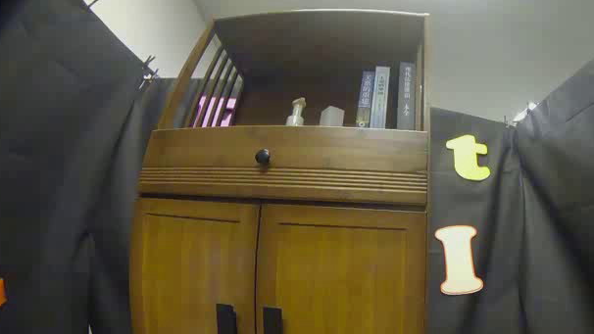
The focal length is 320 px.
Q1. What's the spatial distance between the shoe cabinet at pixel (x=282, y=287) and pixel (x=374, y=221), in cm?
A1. 19.1 cm

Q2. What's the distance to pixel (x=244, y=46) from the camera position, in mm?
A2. 917 mm

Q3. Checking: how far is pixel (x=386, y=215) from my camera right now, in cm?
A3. 47.5 cm

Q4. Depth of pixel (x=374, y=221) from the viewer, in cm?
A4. 47.6 cm

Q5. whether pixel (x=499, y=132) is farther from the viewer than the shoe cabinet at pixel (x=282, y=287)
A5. Yes

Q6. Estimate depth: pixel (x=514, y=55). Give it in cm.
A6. 151.6 cm

